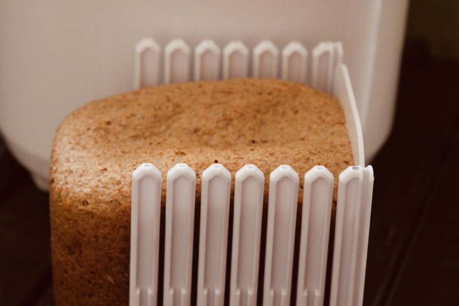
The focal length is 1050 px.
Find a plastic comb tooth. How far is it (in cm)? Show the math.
Position in the image: (147, 63)
Edge pixels: (145, 87), (149, 37)
Size in pixels = √((149 − 145)² + (87 − 37)²) = 50 px
Actual size ≈ 2.4 cm
Depth = focal length × actual size ÷ size in pixels = 1050 × 2.4 ÷ 50 = 50.4 cm
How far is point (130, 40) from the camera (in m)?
0.518
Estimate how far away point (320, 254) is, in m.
0.422
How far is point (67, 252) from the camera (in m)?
0.433
